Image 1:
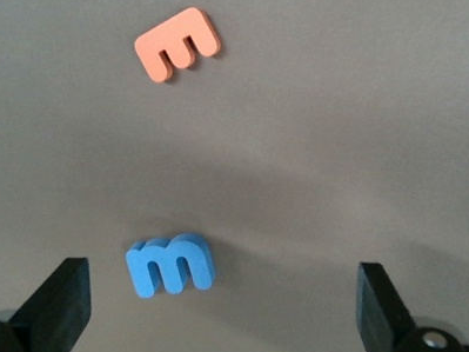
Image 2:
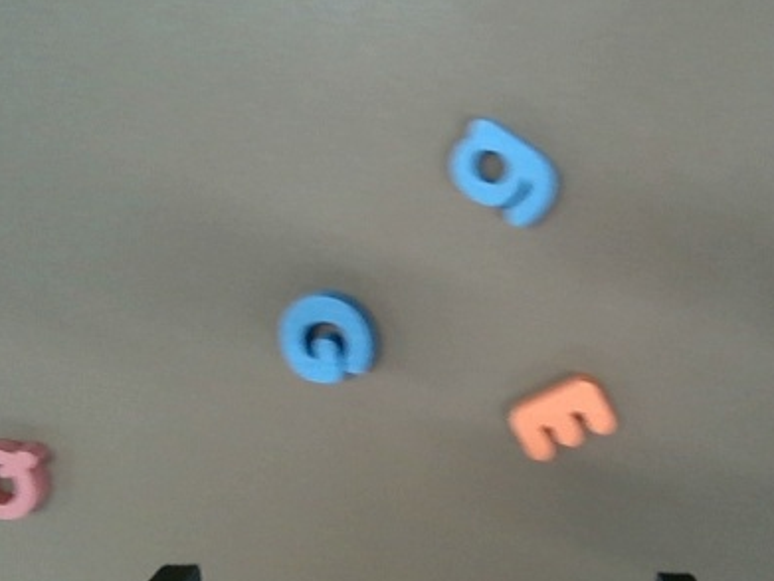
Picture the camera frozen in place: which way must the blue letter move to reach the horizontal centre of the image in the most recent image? left
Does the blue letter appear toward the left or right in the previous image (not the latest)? left
